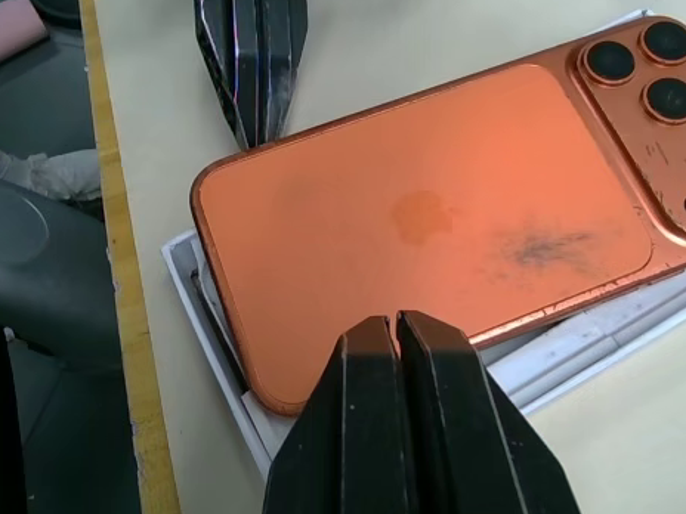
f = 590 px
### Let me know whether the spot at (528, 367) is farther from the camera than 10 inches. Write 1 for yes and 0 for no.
0

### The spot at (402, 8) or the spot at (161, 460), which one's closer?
the spot at (161, 460)

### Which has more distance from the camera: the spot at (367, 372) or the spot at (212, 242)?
the spot at (212, 242)

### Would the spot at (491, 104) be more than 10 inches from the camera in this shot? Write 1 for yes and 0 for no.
0

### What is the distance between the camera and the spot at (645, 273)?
~5.9 inches

